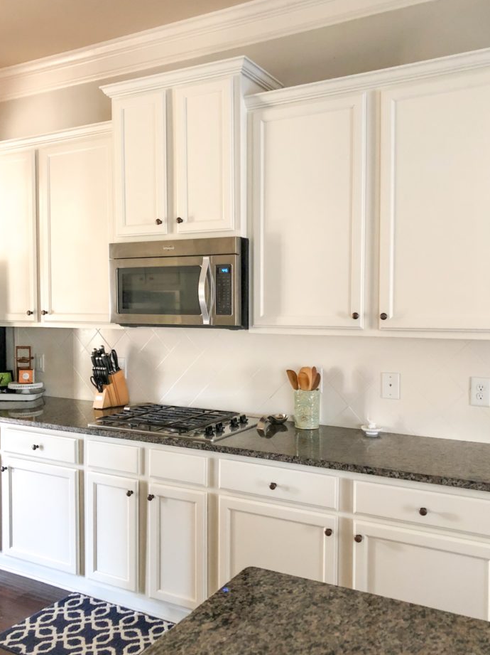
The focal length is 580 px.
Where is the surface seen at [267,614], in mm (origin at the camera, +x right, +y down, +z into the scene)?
(40, 518, 1030)

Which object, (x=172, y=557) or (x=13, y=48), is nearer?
(x=172, y=557)

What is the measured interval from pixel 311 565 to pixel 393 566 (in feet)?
1.07

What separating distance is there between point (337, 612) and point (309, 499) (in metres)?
1.21

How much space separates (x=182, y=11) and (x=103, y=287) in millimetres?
1500

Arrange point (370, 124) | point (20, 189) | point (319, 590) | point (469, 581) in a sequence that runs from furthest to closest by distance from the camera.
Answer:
1. point (20, 189)
2. point (370, 124)
3. point (469, 581)
4. point (319, 590)

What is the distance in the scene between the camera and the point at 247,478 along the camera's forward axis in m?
2.37

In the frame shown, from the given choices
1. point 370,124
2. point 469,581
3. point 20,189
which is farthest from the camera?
point 20,189

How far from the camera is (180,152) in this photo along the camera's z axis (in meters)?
2.71

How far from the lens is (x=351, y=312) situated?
2.43 meters

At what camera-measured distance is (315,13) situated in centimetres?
282

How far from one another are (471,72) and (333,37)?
889 mm

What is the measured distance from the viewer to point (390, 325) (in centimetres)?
234

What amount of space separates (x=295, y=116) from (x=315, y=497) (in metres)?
1.60

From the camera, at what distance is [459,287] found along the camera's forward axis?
2.21 meters

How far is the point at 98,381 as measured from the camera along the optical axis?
10.9 ft

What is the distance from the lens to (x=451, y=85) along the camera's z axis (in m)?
2.20

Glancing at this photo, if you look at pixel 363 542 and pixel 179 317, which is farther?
pixel 179 317

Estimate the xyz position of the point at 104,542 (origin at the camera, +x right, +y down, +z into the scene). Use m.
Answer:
(-0.68, 1.03, 2.75)

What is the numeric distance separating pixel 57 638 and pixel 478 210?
2511 millimetres

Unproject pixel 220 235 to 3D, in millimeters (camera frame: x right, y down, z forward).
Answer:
(-112, -420, 2647)

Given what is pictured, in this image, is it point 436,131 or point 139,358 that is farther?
point 139,358

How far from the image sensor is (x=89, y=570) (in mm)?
2793
